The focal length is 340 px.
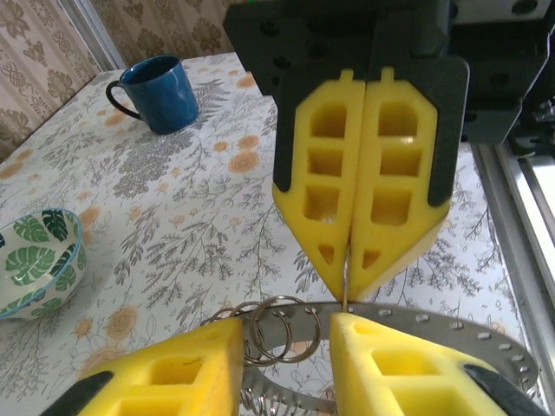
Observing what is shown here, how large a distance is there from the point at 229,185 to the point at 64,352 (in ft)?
0.735

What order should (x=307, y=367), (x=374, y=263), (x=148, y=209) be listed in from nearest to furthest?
(x=374, y=263)
(x=307, y=367)
(x=148, y=209)

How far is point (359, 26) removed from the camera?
0.340 feet

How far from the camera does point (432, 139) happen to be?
89 mm

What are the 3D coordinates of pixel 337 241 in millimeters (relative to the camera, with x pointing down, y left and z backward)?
(9, -16, -97)

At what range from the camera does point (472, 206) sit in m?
0.302

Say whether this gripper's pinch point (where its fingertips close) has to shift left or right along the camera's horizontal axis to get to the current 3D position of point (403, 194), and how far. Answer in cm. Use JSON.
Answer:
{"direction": "right", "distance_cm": 3.2}

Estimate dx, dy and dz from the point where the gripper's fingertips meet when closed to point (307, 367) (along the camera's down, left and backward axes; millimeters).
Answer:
(79, -17, -146)

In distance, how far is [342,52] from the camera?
0.101m

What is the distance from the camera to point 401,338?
75 millimetres

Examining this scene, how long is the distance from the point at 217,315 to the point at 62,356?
0.150m

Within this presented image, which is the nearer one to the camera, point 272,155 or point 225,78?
point 272,155

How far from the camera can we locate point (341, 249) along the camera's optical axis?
3.83 inches

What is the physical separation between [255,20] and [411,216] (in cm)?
7.9

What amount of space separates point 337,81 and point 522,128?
340mm

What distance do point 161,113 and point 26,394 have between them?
13.96 inches

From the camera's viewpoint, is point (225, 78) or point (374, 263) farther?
point (225, 78)

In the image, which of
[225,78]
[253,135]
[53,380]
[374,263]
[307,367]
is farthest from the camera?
[225,78]

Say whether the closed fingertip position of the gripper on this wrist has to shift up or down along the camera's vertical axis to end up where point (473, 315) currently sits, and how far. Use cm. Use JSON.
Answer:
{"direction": "down", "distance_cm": 4.2}

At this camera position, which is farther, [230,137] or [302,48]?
[230,137]

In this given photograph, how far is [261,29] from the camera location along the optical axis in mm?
112

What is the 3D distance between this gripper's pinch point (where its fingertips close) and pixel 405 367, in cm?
3.3

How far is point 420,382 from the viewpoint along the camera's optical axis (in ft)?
0.197

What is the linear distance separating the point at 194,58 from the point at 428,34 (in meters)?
0.697

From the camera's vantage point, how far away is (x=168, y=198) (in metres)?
0.402

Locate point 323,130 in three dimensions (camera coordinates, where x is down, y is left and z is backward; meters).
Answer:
(-0.025, -0.013, -0.106)

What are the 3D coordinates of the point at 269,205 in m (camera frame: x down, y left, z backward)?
(-0.003, 0.012, -0.358)
